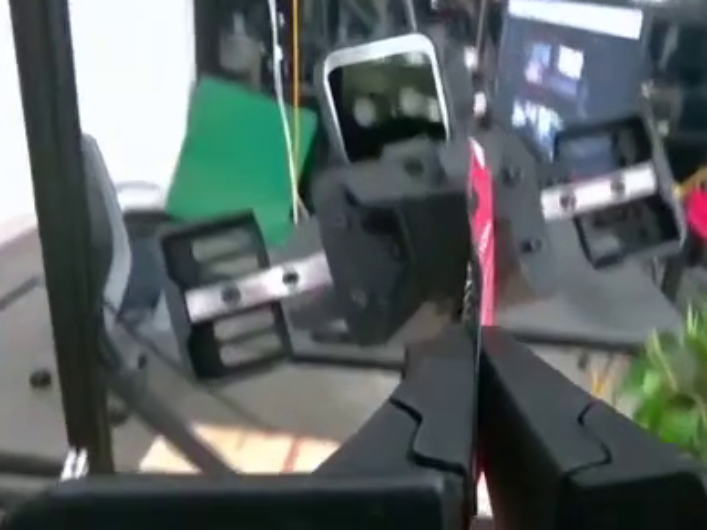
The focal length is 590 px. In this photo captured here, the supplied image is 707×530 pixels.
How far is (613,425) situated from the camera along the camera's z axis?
6.5cm

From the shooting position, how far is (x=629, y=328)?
0.965m

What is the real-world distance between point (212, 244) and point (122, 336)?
503 millimetres

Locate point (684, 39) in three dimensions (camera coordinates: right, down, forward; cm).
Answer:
(184.3, -126.3, 304.2)

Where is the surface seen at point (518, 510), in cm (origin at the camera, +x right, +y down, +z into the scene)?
(2.1, 3.1, 7.3)

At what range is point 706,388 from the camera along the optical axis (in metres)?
0.417

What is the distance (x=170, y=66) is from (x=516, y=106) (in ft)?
9.374

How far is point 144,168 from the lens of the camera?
11.637ft

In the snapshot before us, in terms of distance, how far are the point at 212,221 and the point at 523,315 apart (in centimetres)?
85.5

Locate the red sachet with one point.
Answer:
(480, 232)

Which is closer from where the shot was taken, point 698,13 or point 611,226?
point 611,226

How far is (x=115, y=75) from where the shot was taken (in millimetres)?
3276

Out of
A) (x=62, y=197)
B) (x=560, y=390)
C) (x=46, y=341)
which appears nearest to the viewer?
(x=560, y=390)

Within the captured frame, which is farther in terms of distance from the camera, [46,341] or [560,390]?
[46,341]

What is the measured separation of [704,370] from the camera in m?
0.419

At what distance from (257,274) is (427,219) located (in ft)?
0.232

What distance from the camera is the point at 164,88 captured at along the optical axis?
352.5 centimetres

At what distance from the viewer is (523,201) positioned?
0.185 m
